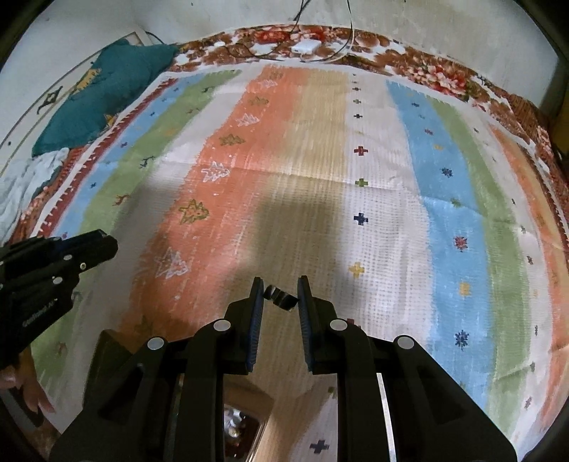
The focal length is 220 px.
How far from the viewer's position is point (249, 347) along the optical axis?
2.83 inches

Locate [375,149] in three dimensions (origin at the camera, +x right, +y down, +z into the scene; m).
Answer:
(0.136, -0.124, 0.287)

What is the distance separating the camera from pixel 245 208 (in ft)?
0.807

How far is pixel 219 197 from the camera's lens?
0.842 ft

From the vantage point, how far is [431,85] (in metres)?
0.433

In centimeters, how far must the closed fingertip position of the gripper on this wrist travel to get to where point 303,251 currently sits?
9.2

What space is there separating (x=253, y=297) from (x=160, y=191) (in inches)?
9.75

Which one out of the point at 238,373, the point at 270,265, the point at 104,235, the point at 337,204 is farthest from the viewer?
the point at 337,204

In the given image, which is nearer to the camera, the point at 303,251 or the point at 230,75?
the point at 303,251

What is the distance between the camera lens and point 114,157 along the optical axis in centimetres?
33.1

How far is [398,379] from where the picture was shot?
53mm

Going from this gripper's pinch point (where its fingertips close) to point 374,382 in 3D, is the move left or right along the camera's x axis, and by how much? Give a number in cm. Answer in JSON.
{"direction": "right", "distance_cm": 2.5}

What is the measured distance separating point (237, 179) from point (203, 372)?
0.804 feet

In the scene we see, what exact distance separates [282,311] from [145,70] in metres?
0.856

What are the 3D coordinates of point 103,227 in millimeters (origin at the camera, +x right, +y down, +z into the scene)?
(-267, -8, 243)

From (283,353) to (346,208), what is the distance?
16.5 centimetres

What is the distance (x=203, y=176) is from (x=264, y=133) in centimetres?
11.7

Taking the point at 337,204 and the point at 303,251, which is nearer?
the point at 303,251

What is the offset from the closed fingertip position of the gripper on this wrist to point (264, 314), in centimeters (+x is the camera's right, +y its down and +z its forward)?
(-1.8, 3.7, 5.7)

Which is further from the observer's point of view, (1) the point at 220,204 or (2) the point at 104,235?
(1) the point at 220,204

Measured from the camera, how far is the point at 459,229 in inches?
8.45

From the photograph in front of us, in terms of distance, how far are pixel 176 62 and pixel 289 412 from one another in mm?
1011

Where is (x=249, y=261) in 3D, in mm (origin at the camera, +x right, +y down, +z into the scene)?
(-33, 28, 214)

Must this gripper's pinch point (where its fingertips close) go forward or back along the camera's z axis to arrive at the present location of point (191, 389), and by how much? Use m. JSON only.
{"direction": "back", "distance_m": 0.083}

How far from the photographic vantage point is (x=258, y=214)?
0.242m

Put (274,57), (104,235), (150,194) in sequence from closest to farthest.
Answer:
(104,235) → (150,194) → (274,57)

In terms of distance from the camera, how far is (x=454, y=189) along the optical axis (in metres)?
0.244
